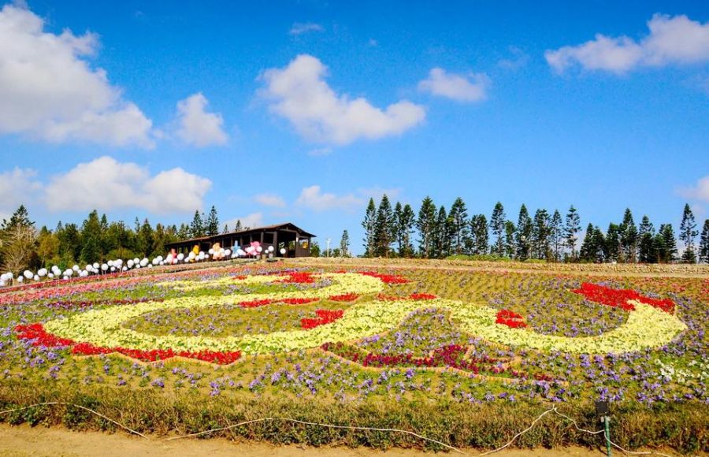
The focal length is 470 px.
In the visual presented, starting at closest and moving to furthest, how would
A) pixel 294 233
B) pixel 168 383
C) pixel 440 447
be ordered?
pixel 440 447 < pixel 168 383 < pixel 294 233

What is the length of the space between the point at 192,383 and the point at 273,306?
7.63 meters

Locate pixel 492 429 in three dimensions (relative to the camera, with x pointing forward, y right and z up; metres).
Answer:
(8.13, 2.40, -3.49)

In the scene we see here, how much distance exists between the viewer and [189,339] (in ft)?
48.1

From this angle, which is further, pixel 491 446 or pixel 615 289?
pixel 615 289

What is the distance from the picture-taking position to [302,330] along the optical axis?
50.9ft

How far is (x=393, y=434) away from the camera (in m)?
8.13

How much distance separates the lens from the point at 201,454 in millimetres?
7949

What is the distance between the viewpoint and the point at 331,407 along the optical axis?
357 inches

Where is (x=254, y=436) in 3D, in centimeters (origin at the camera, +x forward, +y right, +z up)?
(834, -177, -369)

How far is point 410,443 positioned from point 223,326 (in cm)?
983

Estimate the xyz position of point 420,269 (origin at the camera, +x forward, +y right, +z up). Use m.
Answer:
(32.00, 4.48, -2.82)

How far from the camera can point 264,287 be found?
24.2 m

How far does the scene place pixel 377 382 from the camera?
11422 mm

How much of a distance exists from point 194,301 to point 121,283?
10.2 meters

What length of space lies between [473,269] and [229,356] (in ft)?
71.8

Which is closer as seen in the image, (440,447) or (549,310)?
(440,447)

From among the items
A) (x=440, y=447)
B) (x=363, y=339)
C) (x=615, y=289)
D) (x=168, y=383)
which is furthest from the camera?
(x=615, y=289)

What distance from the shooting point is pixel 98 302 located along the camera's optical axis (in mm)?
21375

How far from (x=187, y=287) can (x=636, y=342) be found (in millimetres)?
20711

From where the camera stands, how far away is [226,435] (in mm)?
8445

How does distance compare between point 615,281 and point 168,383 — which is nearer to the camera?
point 168,383

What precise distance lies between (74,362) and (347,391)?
7.79 m
